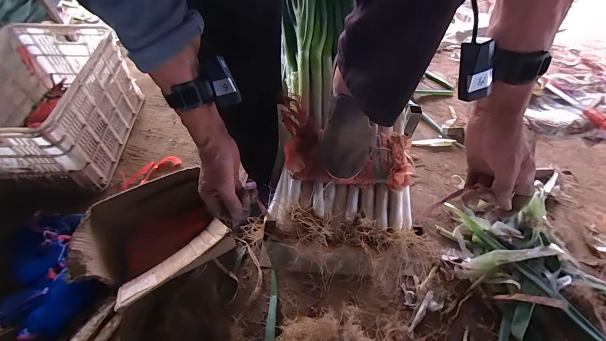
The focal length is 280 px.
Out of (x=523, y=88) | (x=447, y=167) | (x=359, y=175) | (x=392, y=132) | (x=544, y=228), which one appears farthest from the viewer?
(x=447, y=167)

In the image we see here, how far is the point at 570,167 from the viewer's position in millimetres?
1192

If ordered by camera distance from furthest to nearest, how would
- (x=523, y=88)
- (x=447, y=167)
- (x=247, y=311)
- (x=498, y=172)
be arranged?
1. (x=447, y=167)
2. (x=247, y=311)
3. (x=498, y=172)
4. (x=523, y=88)

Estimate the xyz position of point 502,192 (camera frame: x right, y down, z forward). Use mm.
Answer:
(290, 33, 407)

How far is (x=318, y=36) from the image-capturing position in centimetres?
64.6

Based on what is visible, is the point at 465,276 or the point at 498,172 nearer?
the point at 498,172

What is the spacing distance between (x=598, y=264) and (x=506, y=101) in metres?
0.959

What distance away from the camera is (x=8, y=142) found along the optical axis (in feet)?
2.551

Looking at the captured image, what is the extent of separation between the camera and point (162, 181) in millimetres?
809

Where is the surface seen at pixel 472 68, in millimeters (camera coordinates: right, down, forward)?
(203, -122, 334)

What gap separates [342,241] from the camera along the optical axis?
47.7 cm

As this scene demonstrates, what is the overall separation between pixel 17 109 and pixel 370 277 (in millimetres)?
1528

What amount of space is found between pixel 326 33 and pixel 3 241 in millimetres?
1169

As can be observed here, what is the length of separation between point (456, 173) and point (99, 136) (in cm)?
134.3

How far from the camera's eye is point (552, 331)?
0.747 meters

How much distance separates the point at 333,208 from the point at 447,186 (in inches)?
29.07

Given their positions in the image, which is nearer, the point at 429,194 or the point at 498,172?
the point at 498,172

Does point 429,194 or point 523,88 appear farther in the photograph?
point 429,194

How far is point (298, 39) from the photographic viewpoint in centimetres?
64.3

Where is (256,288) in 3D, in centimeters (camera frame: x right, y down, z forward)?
(-13.3, 34.0, 80.6)

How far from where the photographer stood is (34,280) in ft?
2.444

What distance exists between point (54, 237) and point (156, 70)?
0.800 meters

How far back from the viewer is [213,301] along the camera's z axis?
778 millimetres
